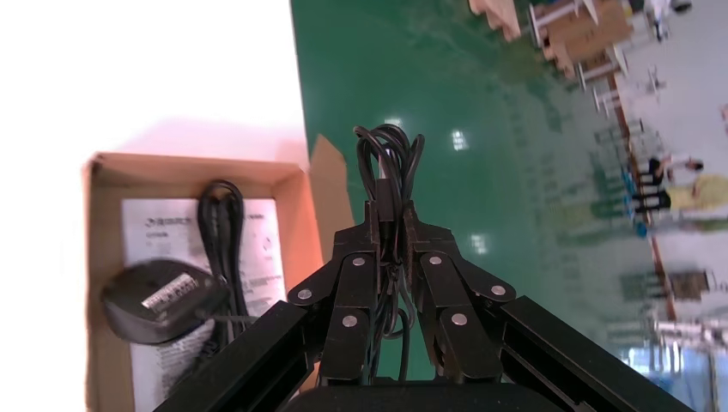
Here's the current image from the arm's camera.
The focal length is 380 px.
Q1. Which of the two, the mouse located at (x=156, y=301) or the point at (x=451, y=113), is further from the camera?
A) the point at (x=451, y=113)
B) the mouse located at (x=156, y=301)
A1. A

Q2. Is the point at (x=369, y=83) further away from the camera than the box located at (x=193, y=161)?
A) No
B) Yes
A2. B

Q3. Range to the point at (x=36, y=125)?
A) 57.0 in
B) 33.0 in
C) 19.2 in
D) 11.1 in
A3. D

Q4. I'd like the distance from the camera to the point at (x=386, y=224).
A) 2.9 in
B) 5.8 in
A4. B

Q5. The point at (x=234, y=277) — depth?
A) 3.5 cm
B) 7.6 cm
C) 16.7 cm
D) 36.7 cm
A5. D

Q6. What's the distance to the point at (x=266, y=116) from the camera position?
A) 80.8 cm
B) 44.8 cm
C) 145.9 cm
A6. B

